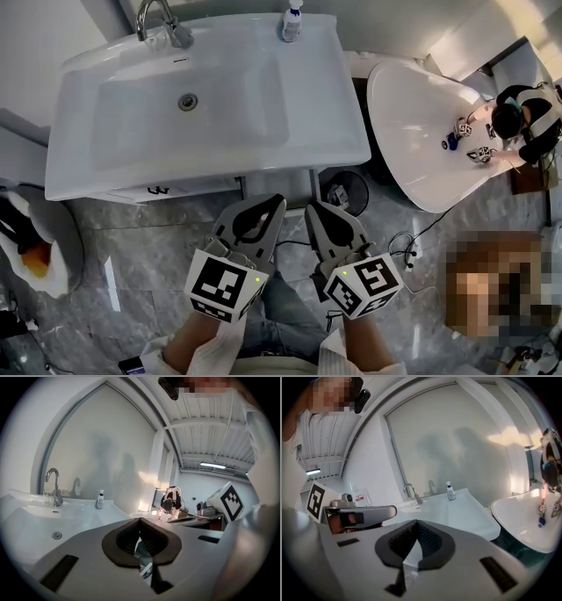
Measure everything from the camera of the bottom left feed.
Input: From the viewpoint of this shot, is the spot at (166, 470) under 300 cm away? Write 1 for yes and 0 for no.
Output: 1
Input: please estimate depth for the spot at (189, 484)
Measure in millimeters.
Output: Around 2995 mm
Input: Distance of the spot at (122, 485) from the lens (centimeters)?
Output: Around 86.6 cm
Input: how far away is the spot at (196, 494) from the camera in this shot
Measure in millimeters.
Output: Around 2734 mm
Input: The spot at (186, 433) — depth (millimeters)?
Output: Around 1270 mm
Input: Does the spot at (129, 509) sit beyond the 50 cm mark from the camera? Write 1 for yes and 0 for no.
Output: 1
